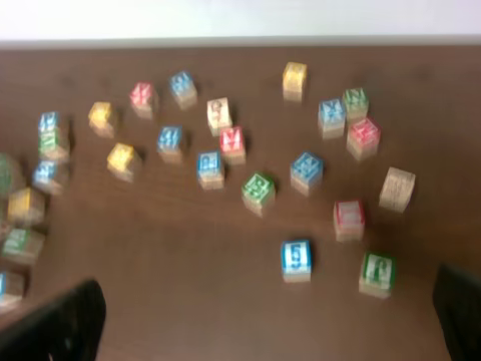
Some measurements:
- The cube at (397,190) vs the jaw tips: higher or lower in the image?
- higher
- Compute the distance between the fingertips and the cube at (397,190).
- 315 millimeters
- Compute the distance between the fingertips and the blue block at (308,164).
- 315 millimeters
